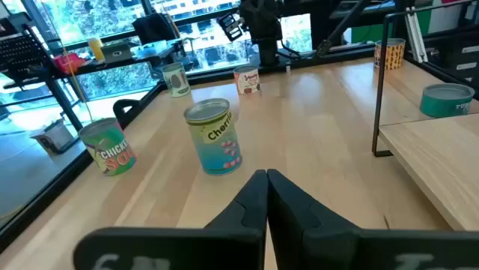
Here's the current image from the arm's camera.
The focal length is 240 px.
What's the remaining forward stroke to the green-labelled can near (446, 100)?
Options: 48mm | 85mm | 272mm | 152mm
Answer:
272mm
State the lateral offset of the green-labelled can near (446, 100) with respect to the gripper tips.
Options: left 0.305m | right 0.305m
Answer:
right 0.305m
